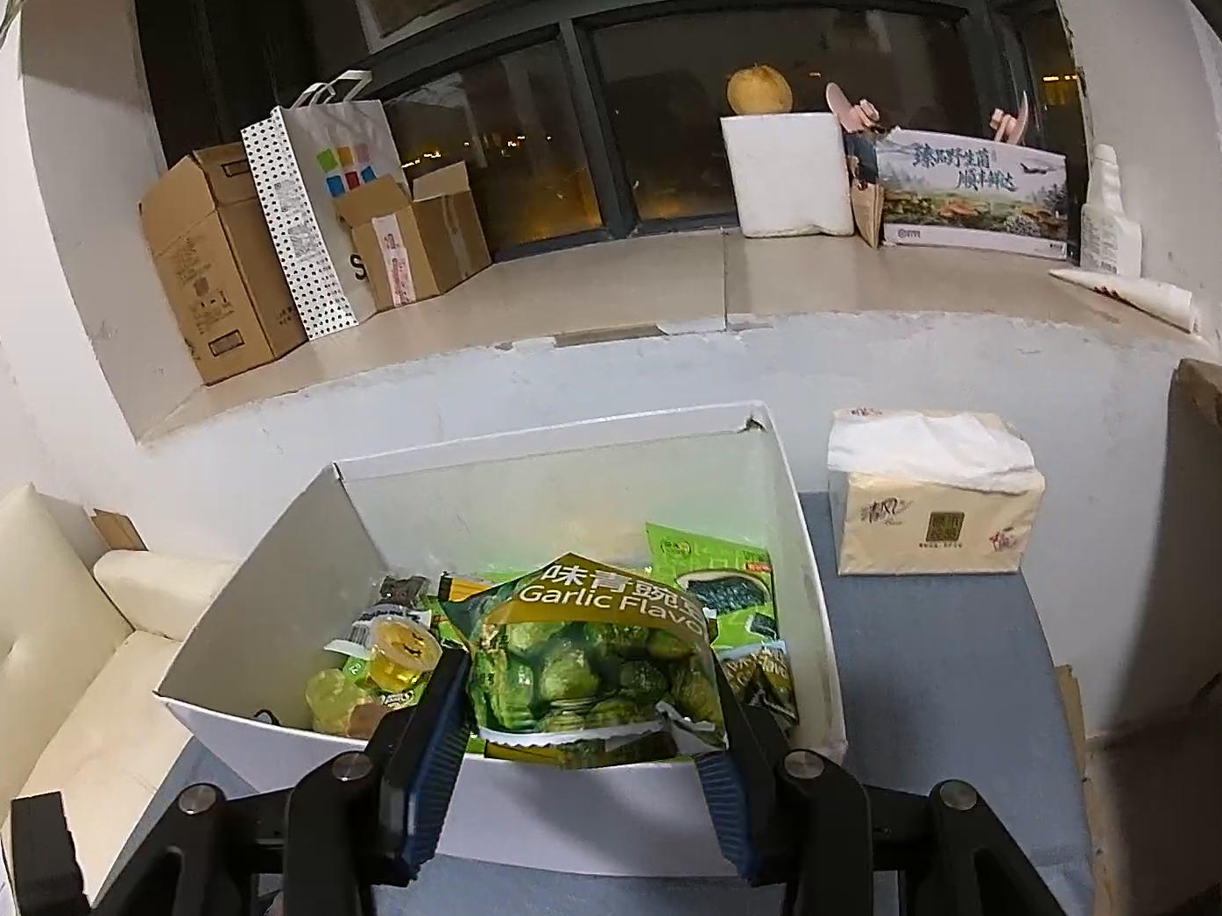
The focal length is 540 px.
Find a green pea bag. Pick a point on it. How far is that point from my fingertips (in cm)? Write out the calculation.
Where the fingertips would meet: pixel (577, 672), depth ≈ 12.9 cm
Green pea bag: pixel (584, 651), depth ≈ 9.4 cm
Ahead = object depth − fingertip depth = 9.4 − 12.9 = -3.5 cm
Right of the fingertips ≈ 0.1 cm
Down from the fingertips ≈ -1.4 cm
Total distance = √(ahead² + right² + down²) = √((-3.5)² + 0.1² + (-1.4)²) = 3.8 cm
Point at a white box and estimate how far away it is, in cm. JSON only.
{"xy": [506, 501], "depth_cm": 33.7}
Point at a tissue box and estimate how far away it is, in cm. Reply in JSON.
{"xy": [930, 493], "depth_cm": 25.5}
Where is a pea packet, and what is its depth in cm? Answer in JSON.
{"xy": [731, 576], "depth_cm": 29.7}
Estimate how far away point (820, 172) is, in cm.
54.2
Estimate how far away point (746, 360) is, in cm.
38.9
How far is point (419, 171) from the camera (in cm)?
84.6
